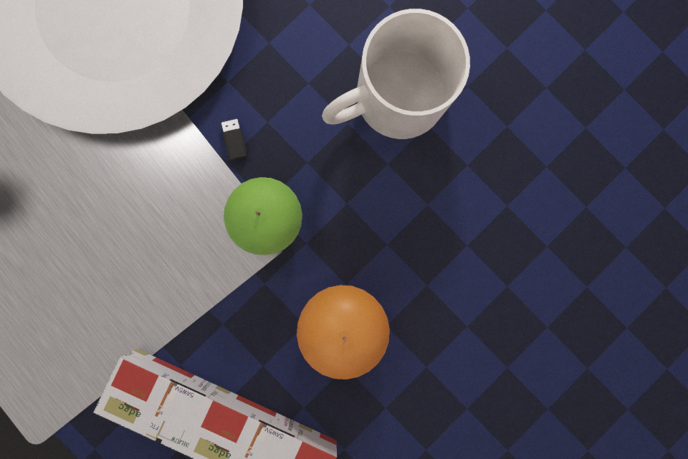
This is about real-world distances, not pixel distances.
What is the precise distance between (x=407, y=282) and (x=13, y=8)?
41.2 centimetres

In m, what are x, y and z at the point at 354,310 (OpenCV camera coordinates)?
(0.008, 0.061, 0.416)

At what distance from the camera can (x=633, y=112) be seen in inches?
19.40

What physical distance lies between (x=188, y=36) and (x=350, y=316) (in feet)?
0.914

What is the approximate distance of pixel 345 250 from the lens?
18.93 inches

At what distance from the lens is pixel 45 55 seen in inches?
18.68

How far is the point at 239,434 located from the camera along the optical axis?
43.0cm

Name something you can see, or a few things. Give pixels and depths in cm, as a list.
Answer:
- box (201, 415): 43.0 cm
- plug (233, 140): 47.3 cm

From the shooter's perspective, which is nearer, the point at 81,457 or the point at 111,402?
the point at 111,402

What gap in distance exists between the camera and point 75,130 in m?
0.456

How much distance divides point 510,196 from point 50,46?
1.381 ft

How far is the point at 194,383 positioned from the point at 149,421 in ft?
0.142

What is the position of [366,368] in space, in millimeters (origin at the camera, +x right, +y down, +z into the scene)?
(17, 106, 422)

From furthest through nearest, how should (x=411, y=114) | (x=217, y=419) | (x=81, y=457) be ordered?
(x=81, y=457) → (x=217, y=419) → (x=411, y=114)

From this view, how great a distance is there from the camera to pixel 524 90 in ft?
1.612

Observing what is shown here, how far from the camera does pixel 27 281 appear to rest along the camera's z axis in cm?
47.1

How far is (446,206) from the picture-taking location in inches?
19.09

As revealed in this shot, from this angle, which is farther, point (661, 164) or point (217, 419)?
point (661, 164)
